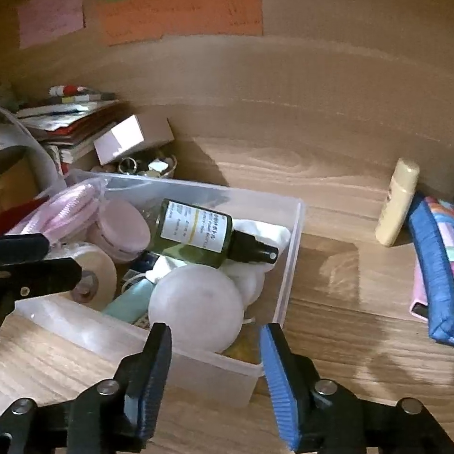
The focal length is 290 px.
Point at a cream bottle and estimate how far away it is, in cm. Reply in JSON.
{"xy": [404, 181], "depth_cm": 24.3}
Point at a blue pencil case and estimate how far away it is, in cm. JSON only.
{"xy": [438, 251], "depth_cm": 20.5}
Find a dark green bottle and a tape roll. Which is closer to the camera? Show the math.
Dark green bottle: at (188, 232), depth ~ 19.1 cm
Tape roll: at (95, 290), depth ~ 22.9 cm
Compare the depths: 19.1 < 22.9
Closer: dark green bottle
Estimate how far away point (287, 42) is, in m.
0.24
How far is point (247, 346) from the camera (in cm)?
21.2
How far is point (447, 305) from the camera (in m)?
0.17
